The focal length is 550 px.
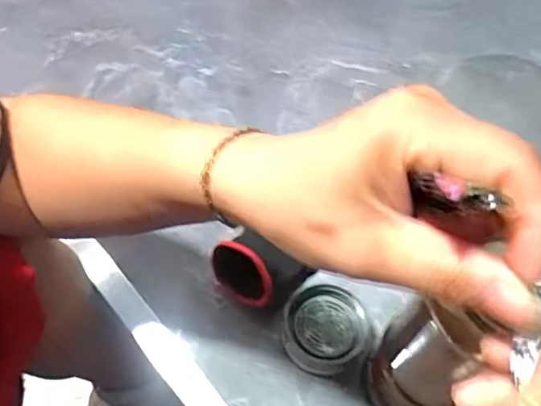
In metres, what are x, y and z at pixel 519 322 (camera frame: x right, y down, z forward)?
(0.078, 0.038, 0.181)

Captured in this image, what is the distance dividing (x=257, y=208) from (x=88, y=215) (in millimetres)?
140

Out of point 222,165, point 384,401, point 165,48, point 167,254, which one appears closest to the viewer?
point 222,165

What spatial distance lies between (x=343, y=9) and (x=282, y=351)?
41.3 cm

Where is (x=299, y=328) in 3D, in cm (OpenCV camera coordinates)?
(2.2, 9.9, 43.9)

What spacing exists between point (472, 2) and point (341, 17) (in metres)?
0.154

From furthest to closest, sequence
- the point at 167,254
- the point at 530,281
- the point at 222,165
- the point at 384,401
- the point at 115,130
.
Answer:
the point at 167,254 > the point at 384,401 > the point at 115,130 > the point at 222,165 > the point at 530,281

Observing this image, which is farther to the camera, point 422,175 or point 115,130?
point 115,130

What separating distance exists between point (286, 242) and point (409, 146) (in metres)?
0.062

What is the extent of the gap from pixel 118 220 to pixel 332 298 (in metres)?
0.201

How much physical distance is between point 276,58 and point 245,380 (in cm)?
36.3

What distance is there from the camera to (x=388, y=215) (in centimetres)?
19.4

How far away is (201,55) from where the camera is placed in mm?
621

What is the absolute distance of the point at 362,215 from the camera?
0.197 m

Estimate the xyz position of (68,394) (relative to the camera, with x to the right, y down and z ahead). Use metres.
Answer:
(-0.303, 0.286, 0.805)

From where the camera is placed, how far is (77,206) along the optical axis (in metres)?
0.315

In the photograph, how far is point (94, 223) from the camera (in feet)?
1.066

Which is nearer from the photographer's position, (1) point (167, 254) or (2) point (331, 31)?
(1) point (167, 254)

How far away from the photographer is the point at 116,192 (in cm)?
29.1

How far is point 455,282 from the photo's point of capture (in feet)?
0.609

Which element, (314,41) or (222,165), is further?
(314,41)

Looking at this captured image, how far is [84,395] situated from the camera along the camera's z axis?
0.810 meters

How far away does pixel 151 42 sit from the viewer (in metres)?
0.635
